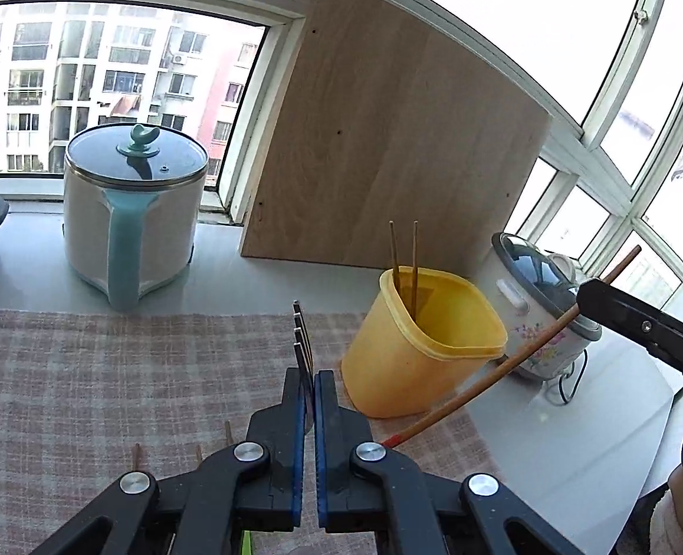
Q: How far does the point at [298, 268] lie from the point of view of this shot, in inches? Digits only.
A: 21.5
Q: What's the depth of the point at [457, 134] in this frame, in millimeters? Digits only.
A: 549
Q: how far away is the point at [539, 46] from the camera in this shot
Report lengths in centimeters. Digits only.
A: 61.7
